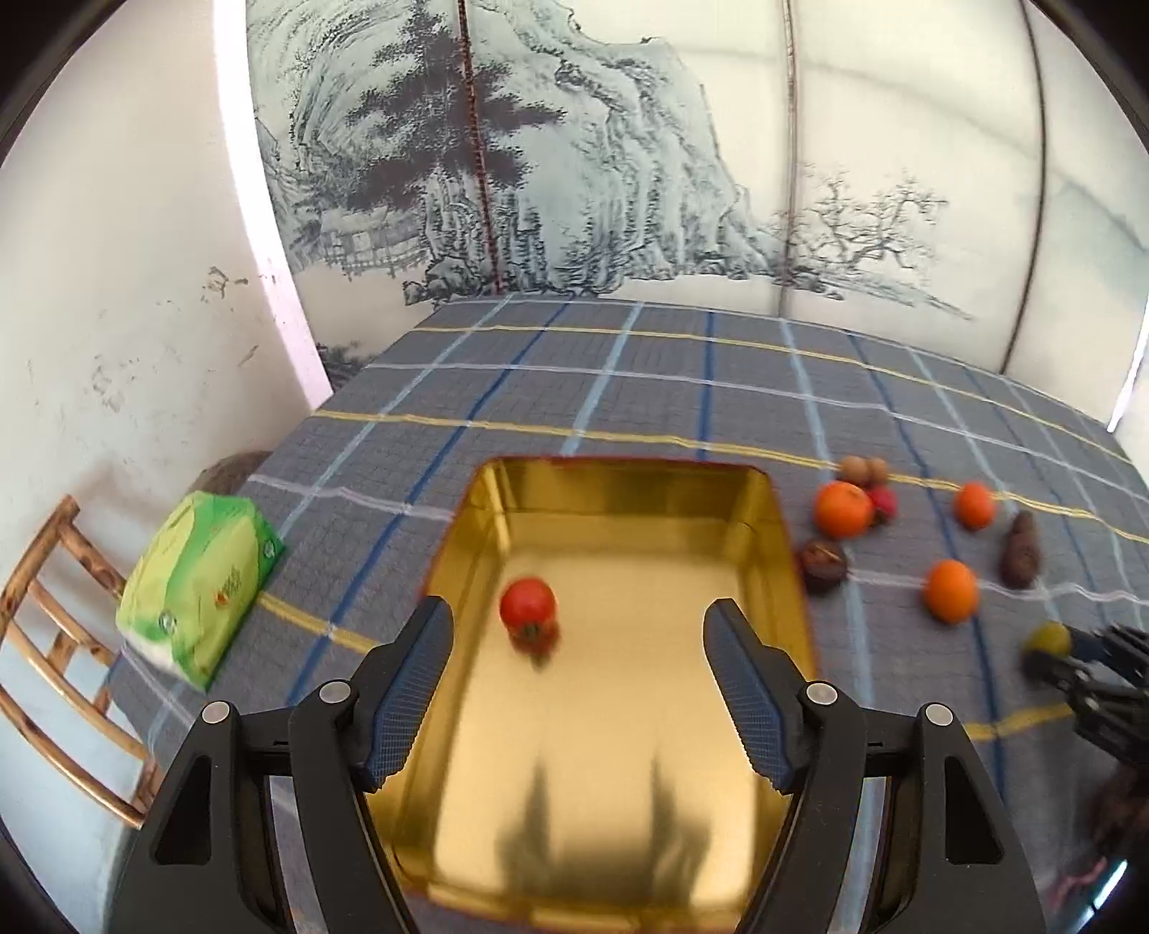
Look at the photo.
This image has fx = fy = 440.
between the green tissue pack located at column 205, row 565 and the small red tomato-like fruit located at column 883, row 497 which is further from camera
The small red tomato-like fruit.

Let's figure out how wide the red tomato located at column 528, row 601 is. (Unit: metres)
Roughly 0.029 metres.

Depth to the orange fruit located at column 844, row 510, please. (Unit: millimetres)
Roughly 245 millimetres.

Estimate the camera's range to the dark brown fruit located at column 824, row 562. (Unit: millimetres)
Roughly 225 millimetres.

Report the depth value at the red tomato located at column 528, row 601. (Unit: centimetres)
Roughly 21.8 centimetres.

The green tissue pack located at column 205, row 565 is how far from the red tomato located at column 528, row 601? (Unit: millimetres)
Roughly 217 millimetres.

